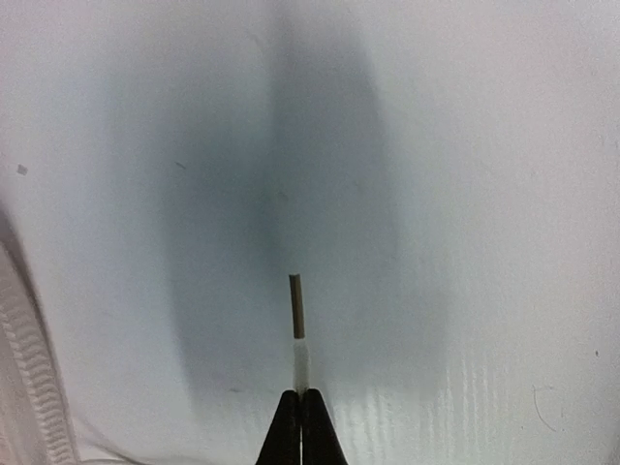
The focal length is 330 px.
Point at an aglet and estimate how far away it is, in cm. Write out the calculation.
Pixel: (297, 305)
Edges: (294, 274), (299, 339)
Size in pixels = sqrt((299 - 294)^2 + (339 - 274)^2) = 65 px
Actual size: about 2.7 cm
Distance = focal length * actual size / size in pixels = 330 * 2.7 / 65 = 13.7 cm
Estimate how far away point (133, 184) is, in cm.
14.0
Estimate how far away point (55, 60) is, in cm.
14.7
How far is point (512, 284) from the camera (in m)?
0.121
